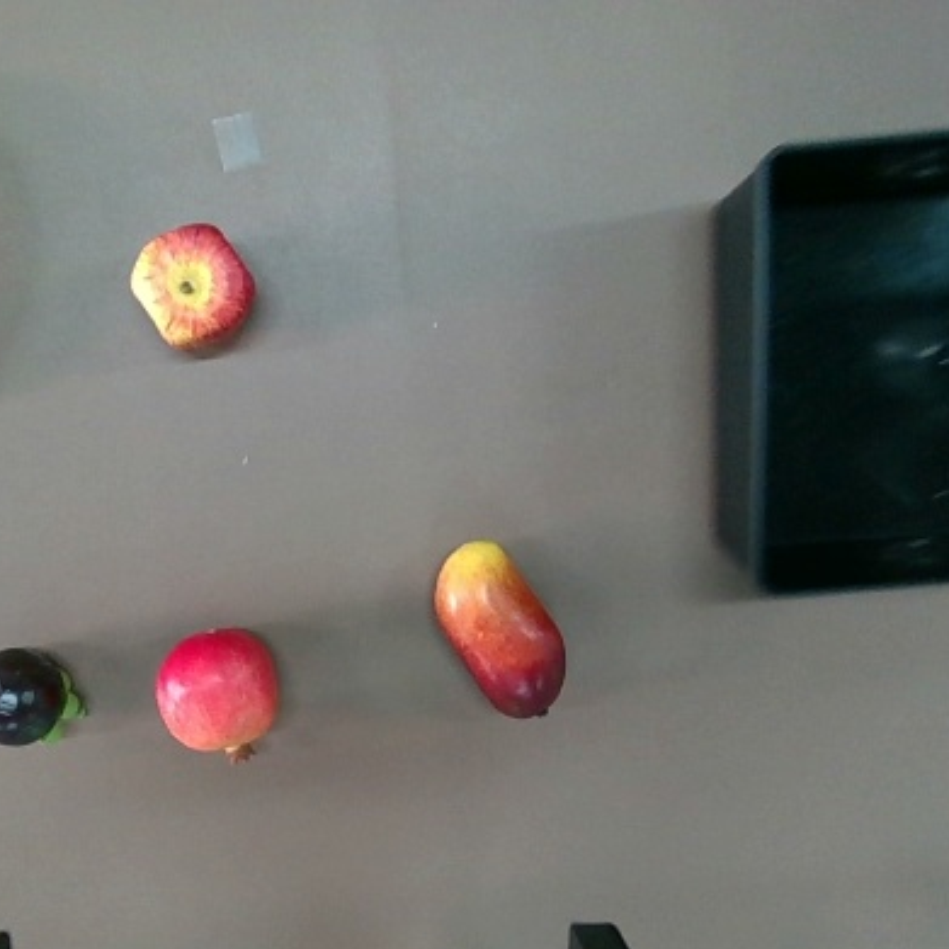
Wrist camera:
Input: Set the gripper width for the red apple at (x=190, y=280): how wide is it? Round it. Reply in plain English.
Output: Approximately 6 cm.
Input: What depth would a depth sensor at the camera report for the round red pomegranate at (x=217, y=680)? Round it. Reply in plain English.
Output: I'd estimate 57 cm.
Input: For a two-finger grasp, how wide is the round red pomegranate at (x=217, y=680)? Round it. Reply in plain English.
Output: It's about 7 cm across.
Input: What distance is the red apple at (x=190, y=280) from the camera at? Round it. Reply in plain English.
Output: I'd estimate 52 cm.
